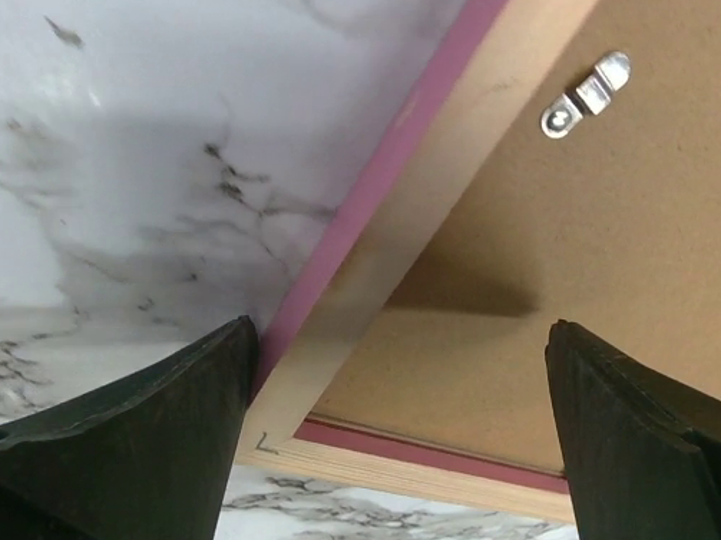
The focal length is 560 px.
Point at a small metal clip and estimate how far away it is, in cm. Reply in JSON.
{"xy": [588, 100], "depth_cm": 13.0}
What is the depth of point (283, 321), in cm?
14.6
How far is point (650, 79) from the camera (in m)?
0.130
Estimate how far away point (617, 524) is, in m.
0.097
